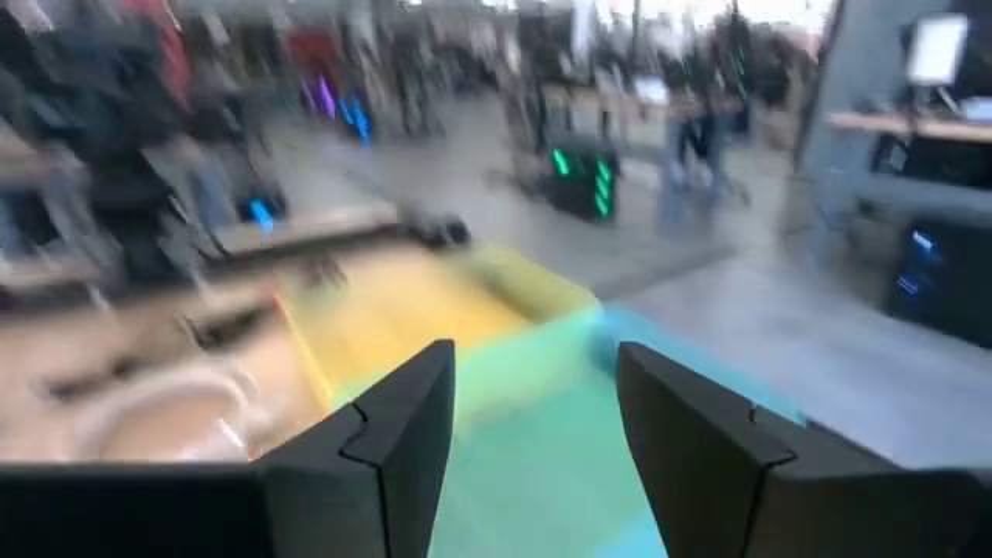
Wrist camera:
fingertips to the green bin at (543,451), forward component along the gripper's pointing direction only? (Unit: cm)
20.4 cm
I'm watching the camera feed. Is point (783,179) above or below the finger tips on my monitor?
above
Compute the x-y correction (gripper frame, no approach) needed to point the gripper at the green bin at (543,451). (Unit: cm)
2.4 cm right; 19.3 cm down
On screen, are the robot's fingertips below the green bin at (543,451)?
no
